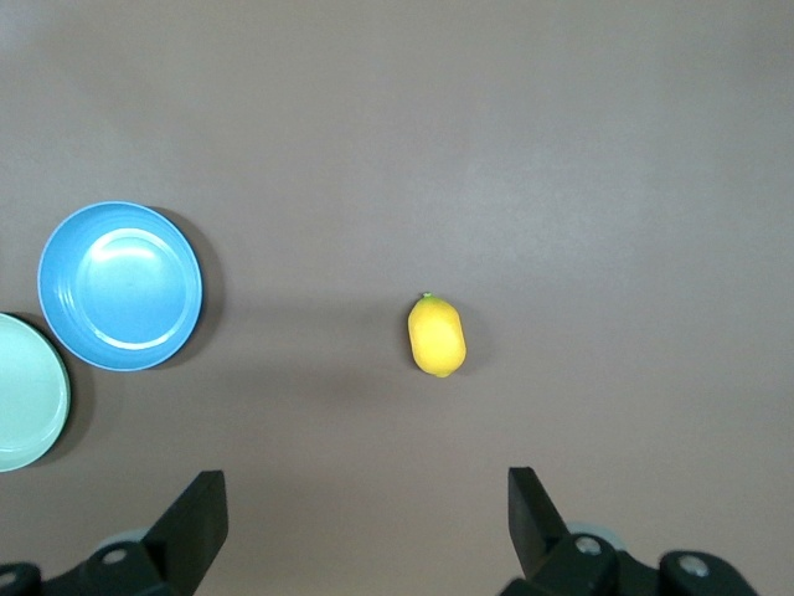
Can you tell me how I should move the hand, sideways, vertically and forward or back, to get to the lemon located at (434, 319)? Right 50mm; up 0mm; forward 336mm.
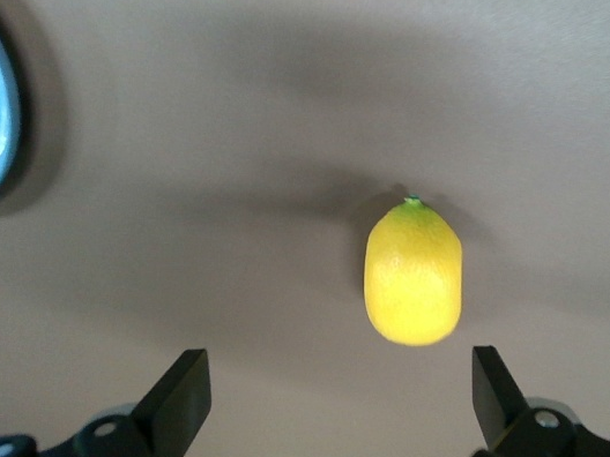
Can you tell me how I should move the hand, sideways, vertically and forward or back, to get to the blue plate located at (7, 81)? Left 215mm; up 114mm; forward 128mm.
